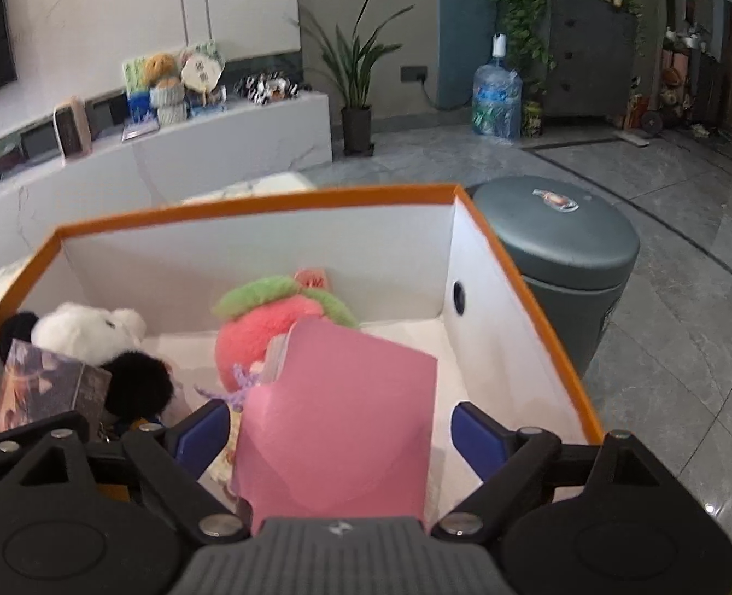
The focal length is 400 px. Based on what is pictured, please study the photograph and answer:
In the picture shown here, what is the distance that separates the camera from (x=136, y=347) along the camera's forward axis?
7.99 inches

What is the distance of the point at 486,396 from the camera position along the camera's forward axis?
0.233m

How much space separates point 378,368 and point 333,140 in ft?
6.050

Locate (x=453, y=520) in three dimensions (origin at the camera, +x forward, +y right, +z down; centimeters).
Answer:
(5.9, 1.5, 3.6)

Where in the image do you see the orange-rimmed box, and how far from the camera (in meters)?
[519,291], 0.180 meters

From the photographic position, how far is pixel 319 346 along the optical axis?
0.507 ft

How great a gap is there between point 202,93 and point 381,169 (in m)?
0.802

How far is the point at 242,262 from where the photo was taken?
0.274 metres

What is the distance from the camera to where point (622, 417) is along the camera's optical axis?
0.703 metres

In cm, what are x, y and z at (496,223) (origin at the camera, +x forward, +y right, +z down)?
(48.8, 16.2, -9.2)

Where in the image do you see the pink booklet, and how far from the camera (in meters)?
[339,423], 0.145 meters

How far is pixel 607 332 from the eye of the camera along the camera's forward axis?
35.17 inches

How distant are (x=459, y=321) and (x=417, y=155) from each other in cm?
165.8

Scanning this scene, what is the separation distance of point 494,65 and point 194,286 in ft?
6.947

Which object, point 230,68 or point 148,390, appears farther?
point 230,68

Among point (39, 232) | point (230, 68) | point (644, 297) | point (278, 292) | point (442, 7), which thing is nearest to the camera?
point (278, 292)

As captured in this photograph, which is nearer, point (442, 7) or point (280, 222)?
point (280, 222)

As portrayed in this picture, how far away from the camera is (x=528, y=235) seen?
458mm

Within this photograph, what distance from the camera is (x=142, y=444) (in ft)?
0.258
